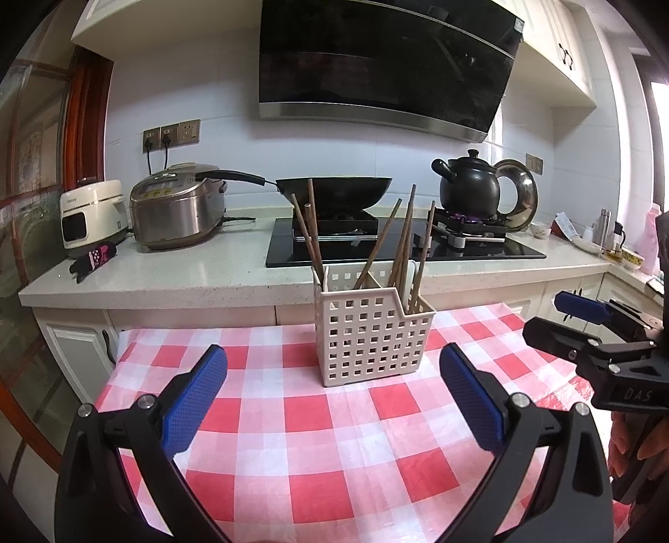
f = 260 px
Estimate the real-world distance between the surface at (446, 102) and the surface at (420, 230).
=> My estimate is 20.0 in.
Can you tell how far the surface at (455, 219) is from the camera?
=> 28.0 in or so.
Depth of the surface at (242, 218) from the viewer?
=> 33.6 in or so.
how far is it the surface at (242, 218) to the surface at (455, 219)
=> I'd say 27.8 in.
From where this photo was taken, how far away is the surface at (460, 310)?
=> Close to 20.1 in.
So how far away from us is the surface at (148, 284) in this picture?
=> Maybe 15.1 in.
